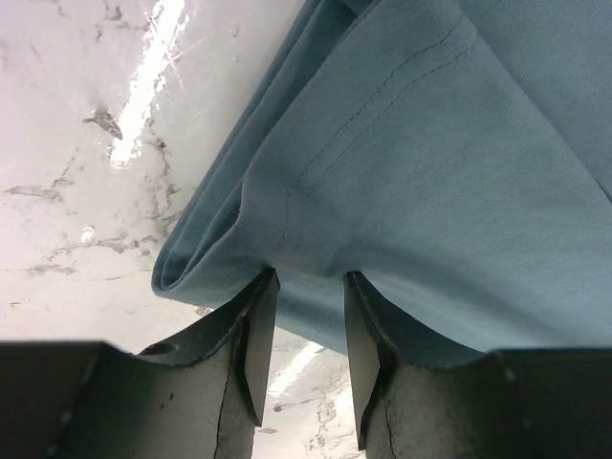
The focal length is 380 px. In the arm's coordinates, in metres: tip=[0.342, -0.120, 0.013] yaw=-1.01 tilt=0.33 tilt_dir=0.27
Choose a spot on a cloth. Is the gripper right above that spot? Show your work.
Cloth: at (419, 143)
Going straight down, the gripper lands at: (306, 270)
Offset right in the image ~ 0.041 m
Offset up in the image ~ 0.051 m
Image right, in the arm's axes = (cos(yaw), sin(yaw)) = (cos(-1.01), sin(-1.01)) = (0.532, -0.847)
Image up, in the arm's axes = (-sin(yaw), cos(yaw)) = (0.847, 0.532)
Move = offset right * image right + offset up * image up = 0.041 * (0.532, -0.847) + 0.051 * (0.847, 0.532) = (0.065, -0.008) m
New position = tip + move = (0.342, -0.120) + (0.065, -0.008) = (0.407, -0.128) m
Length of the move = sqrt(0.065**2 + (-0.008)**2) = 0.065 m
Lined up (within 0.02 m)? 0.065 >= 0.02, so no
